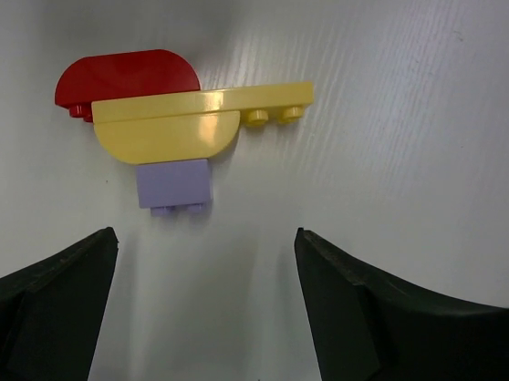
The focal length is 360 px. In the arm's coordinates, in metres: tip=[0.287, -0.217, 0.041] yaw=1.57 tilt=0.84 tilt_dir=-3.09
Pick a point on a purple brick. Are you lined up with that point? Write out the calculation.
Purple brick: pixel (169, 185)
Going straight down, the gripper lands at: (211, 229)
Gap right in the image ≈ -0.016 m
Gap up in the image ≈ 0.023 m
Image right, in the arm's axes = (cos(yaw), sin(yaw)) = (cos(1.57), sin(1.57)) = (0.001, 1.000)
Image up, in the arm's axes = (-sin(yaw), cos(yaw)) = (-1.000, 0.001)
Move = gap right · image right + gap up · image up = -0.016 · (0.001, 1.000) + 0.023 · (-1.000, 0.001) = (-0.023, -0.016) m
Goal = tip + move = (0.287, -0.217) + (-0.023, -0.016) = (0.264, -0.233) m
Length of the move = √((-0.023)² + (-0.016)²) = 0.028 m
Lined up (within 0.02 m)? 0.028 ≥ 0.02, so no
